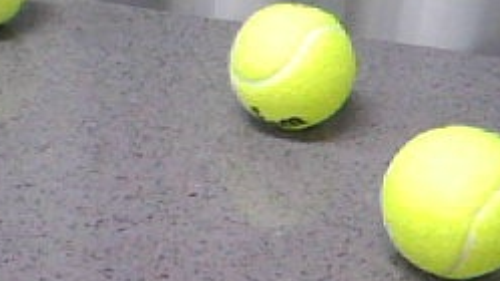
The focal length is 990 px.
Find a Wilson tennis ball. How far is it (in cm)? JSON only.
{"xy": [292, 65], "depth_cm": 50.3}
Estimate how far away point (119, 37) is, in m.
0.62
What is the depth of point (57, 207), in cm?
45.6
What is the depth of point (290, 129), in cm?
53.8
